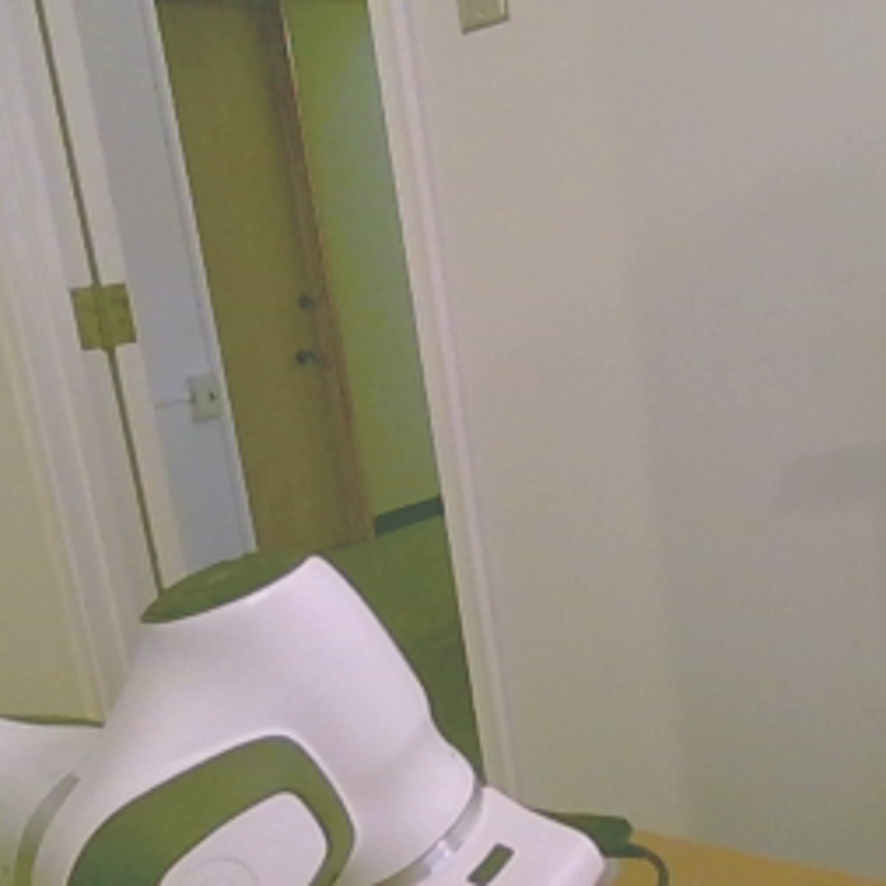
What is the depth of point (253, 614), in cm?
50.5
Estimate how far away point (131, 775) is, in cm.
48.5
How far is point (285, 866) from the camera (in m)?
0.493
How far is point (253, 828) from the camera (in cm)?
48.5
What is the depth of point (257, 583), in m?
0.509
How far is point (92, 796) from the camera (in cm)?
48.5
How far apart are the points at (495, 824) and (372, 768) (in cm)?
6.4
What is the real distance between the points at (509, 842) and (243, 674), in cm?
13.1
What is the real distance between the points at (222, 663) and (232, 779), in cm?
4.4
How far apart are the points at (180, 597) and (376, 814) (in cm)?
11.3
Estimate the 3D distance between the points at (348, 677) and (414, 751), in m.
0.045
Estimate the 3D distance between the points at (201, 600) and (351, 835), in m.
0.104
